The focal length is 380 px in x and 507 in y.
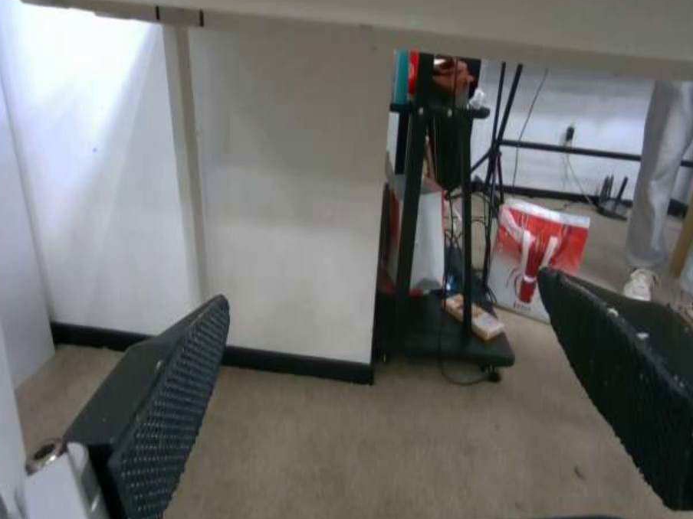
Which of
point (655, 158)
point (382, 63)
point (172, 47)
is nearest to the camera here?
point (172, 47)

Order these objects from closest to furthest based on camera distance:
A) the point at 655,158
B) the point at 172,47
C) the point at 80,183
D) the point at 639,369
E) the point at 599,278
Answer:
the point at 639,369
the point at 172,47
the point at 80,183
the point at 655,158
the point at 599,278

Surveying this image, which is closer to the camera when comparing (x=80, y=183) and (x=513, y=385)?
(x=80, y=183)

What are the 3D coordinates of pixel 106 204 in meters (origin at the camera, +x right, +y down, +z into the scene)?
(-0.596, -0.102, 0.923)

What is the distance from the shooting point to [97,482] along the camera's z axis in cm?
6.4

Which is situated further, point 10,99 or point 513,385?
point 513,385

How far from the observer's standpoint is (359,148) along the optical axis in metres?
0.850

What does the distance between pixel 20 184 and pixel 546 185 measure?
10.017 feet

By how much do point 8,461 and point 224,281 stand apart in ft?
1.840

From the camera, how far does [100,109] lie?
85.9 cm

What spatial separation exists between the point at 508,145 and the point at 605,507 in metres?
2.121

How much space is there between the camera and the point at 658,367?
0.071 metres

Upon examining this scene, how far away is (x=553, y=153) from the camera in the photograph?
9.075 feet

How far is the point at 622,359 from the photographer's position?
80mm

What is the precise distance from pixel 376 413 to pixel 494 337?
16.28 inches

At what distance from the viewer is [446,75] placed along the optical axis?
37.17 inches

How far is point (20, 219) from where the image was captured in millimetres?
897

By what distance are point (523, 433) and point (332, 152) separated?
70.4 centimetres

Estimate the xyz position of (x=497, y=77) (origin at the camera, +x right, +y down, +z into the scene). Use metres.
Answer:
(1.027, -0.928, 2.527)

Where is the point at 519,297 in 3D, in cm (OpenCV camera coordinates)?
(64.1, 10.7, 137.3)

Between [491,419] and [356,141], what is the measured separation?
63.0cm

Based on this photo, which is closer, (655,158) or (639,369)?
(639,369)

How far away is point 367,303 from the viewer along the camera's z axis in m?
0.959
